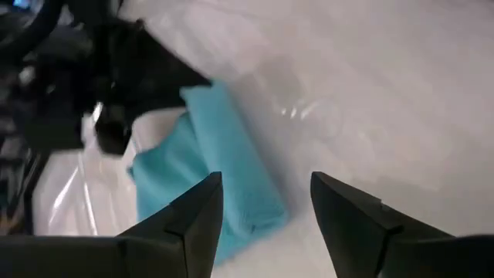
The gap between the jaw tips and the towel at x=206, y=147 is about 0.120 meters.
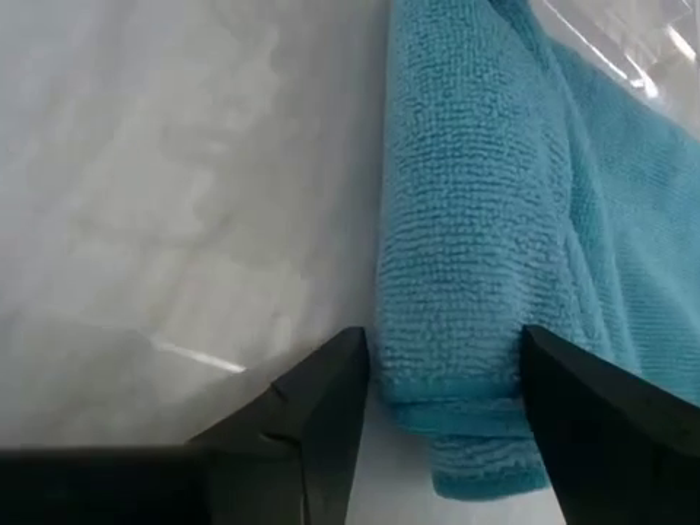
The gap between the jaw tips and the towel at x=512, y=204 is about 0.038 meters.
